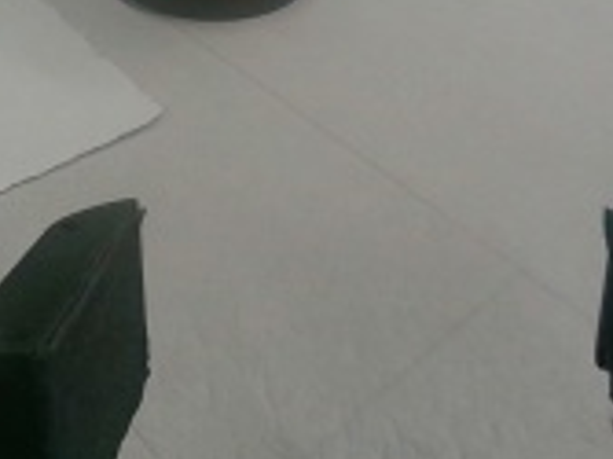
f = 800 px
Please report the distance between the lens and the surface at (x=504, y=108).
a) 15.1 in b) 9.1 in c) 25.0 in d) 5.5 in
b
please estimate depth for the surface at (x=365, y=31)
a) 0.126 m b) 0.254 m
b
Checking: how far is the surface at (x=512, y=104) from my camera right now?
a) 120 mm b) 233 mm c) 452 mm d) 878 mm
b
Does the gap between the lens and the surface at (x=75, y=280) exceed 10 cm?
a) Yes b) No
b
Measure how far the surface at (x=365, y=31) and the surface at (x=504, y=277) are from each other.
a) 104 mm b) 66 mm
a
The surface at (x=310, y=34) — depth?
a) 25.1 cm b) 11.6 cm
a
